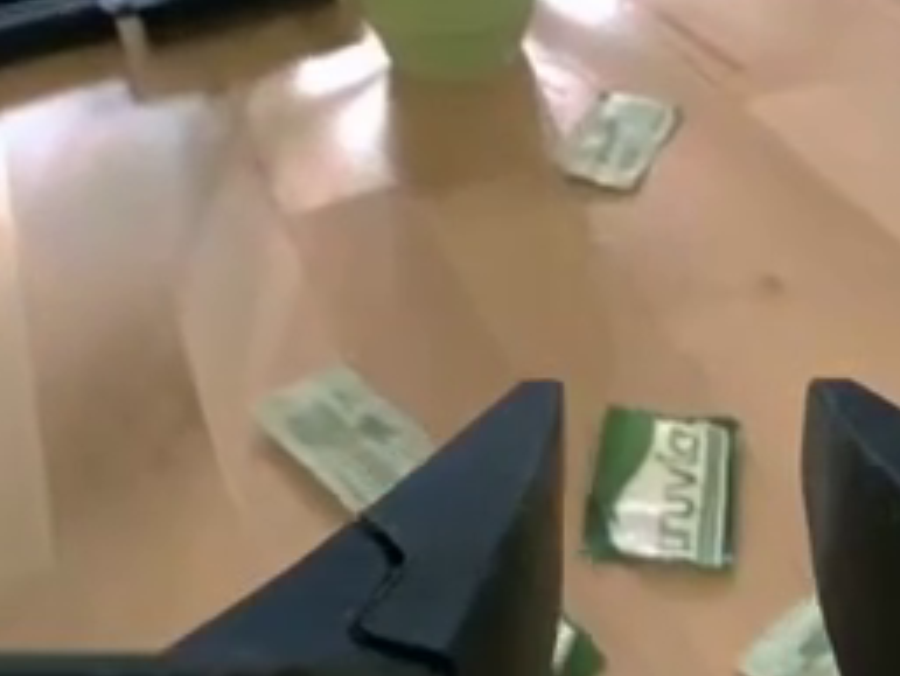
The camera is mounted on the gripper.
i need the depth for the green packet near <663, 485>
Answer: 12.5 in
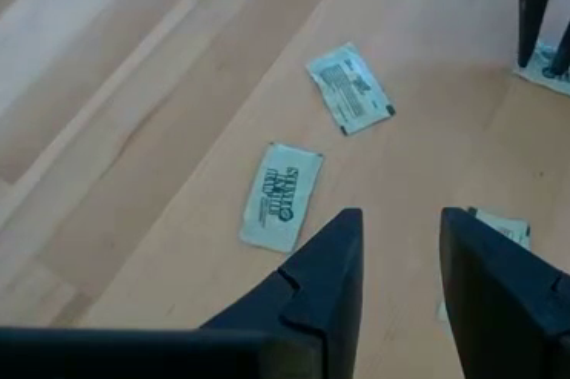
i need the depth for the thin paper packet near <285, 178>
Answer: 11.2 in
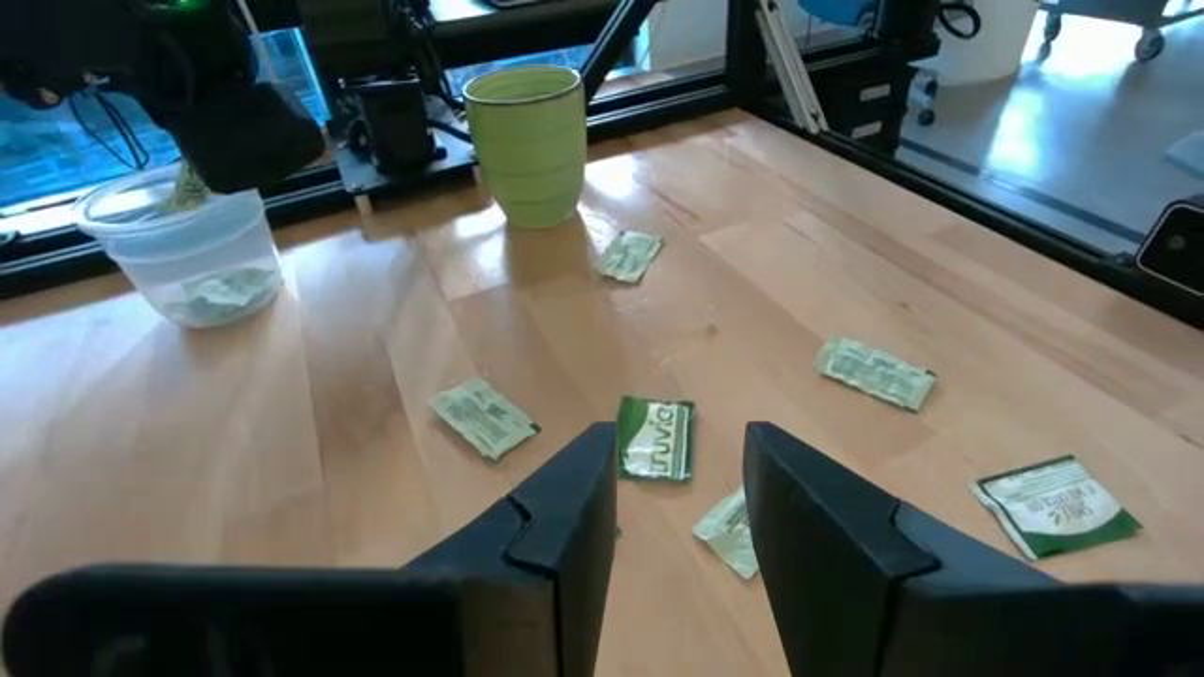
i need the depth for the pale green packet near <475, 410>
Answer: 13.3 in
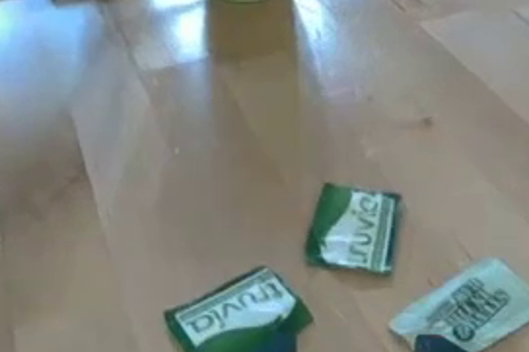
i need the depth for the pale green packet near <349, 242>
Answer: 11.6 in
